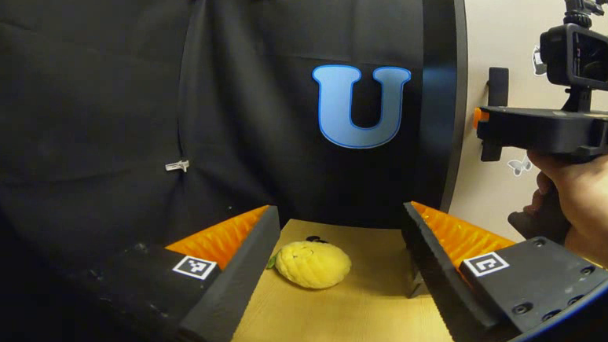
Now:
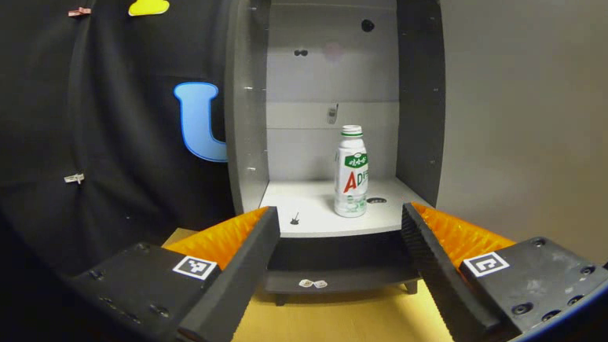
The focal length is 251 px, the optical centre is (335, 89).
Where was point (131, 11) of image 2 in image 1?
out of view
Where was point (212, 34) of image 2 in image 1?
[355, 18]
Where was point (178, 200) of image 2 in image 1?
[302, 190]
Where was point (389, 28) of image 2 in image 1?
hidden
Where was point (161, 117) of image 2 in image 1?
[295, 101]
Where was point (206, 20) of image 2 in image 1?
[346, 3]
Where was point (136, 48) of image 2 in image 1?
[265, 28]
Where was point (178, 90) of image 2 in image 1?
[318, 72]
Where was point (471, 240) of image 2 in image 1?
on the gripper
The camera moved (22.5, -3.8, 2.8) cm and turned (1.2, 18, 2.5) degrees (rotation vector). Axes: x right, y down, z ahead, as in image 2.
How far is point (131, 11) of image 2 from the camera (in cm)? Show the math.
Match in image 1: out of view, so can't triangulate
Depth ≈ 68.0 cm
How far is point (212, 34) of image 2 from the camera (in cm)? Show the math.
Match in image 1: (355, 18)
Lens distortion: too large to triangulate
Depth ≈ 77.9 cm
